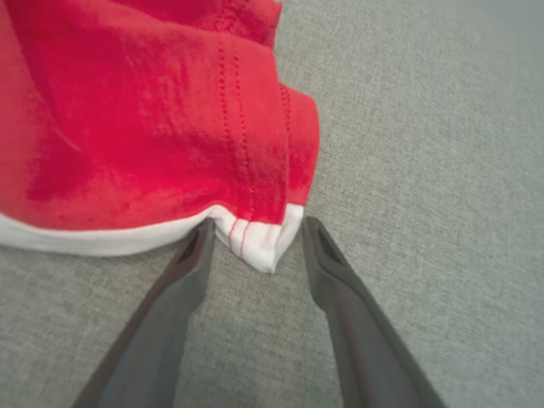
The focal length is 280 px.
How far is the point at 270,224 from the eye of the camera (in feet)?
0.318

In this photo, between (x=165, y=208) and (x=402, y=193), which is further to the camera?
(x=402, y=193)

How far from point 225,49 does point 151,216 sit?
0.059 m

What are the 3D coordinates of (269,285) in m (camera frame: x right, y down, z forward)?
(-0.001, 0.028, 0.096)

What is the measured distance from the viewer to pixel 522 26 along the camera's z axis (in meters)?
0.247

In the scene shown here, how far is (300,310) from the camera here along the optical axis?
0.097 metres

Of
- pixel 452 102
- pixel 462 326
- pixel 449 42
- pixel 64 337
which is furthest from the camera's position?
pixel 449 42

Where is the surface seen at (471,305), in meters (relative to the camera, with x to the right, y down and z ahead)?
(0.082, 0.042, 0.121)

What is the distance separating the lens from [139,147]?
87mm

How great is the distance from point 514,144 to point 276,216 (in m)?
0.161

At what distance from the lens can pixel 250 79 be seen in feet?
0.298

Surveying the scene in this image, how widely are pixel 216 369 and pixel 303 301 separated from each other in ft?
0.116

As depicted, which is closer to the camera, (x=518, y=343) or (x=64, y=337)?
(x=64, y=337)

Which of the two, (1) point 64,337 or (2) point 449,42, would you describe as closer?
(1) point 64,337

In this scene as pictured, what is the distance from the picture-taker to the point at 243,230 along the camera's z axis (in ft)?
0.312

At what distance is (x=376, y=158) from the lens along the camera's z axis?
0.129 meters

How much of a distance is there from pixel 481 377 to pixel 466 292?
0.106ft

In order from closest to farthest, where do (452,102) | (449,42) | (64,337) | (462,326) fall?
(64,337), (462,326), (452,102), (449,42)

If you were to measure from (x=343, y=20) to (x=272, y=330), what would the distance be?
0.535 feet

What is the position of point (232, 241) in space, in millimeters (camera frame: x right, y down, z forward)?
(-13, 13, 95)

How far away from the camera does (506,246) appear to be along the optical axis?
0.455ft

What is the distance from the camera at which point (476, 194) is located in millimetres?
143

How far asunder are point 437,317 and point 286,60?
12.6 centimetres
